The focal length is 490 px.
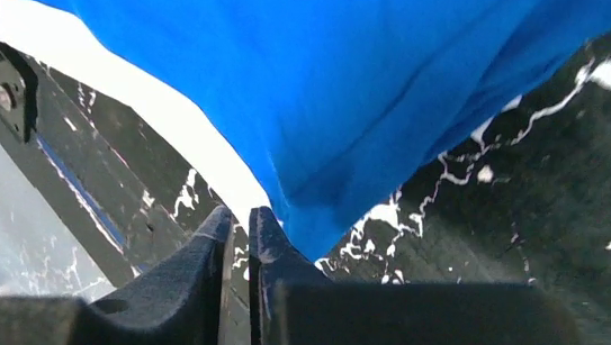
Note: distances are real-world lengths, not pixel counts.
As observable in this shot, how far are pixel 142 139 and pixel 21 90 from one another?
12.1 centimetres

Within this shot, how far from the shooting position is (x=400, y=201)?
0.165m

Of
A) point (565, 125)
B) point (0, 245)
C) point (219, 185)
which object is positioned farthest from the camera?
point (0, 245)

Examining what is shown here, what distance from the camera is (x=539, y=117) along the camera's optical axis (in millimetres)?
128

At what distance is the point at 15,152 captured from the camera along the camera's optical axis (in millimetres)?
370

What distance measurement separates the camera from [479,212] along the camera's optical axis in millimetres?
149

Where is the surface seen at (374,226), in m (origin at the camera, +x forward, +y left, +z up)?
(0.176, -0.024, -0.019)

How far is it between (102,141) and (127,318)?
0.769 feet

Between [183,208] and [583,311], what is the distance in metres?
0.176

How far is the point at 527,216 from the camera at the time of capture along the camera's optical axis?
141 mm

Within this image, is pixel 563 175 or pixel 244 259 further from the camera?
pixel 244 259

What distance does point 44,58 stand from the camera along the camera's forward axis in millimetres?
230

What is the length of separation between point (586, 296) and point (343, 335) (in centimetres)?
13.2

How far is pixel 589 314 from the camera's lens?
5.59 inches

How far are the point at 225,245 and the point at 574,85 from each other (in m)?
0.093

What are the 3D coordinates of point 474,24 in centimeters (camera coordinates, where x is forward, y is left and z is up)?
(11.8, -4.0, 3.5)

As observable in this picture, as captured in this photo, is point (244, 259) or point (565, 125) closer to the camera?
point (565, 125)

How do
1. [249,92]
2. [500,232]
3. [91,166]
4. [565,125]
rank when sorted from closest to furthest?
[565,125]
[500,232]
[249,92]
[91,166]

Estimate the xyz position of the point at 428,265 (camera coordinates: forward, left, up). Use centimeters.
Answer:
(16.9, -4.1, -3.1)

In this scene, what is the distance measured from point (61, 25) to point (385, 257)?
6.93 inches

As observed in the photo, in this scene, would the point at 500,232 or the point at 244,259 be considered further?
the point at 244,259

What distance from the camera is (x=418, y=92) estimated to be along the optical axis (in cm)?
13.3

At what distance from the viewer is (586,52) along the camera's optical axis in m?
0.116
